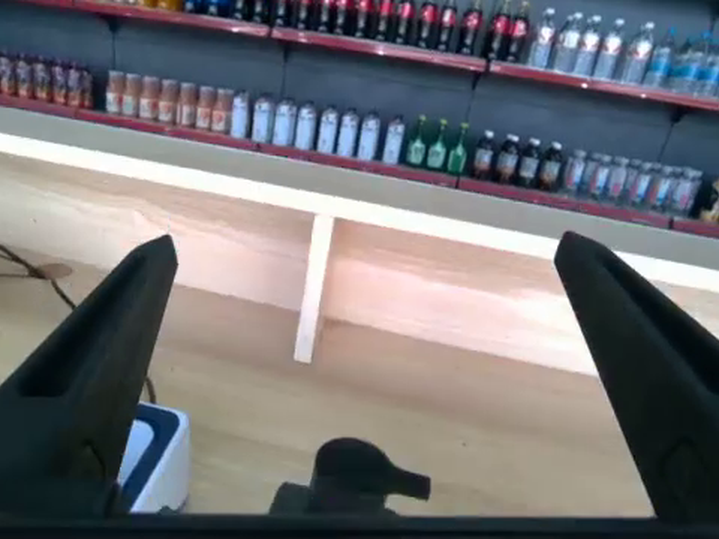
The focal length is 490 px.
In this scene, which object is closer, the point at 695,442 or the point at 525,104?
the point at 695,442

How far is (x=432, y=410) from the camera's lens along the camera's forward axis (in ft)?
1.41

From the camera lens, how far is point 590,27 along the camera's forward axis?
161.4 cm

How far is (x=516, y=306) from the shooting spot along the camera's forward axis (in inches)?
19.69

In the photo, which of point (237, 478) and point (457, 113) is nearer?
point (237, 478)

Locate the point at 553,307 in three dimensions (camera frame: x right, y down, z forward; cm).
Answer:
(19.2, 3.8, 49.6)

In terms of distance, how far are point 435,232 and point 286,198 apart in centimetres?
12.5

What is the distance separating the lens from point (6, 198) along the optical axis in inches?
22.27

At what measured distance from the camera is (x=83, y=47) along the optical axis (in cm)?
188.1

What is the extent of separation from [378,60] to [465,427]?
1.70m

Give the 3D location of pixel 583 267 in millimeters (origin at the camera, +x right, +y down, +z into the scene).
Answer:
(51, 0, 115)

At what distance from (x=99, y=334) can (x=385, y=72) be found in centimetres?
194.1

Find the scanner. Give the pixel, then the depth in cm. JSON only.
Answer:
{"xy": [156, 448], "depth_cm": 26.5}

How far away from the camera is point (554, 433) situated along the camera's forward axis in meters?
0.43

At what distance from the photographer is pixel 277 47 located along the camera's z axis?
1.87m

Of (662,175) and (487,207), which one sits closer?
(487,207)

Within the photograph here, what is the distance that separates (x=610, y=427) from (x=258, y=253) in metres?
0.38

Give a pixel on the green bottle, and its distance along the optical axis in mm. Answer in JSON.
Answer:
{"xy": [438, 153], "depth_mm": 1800}

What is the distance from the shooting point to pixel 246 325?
0.51 metres
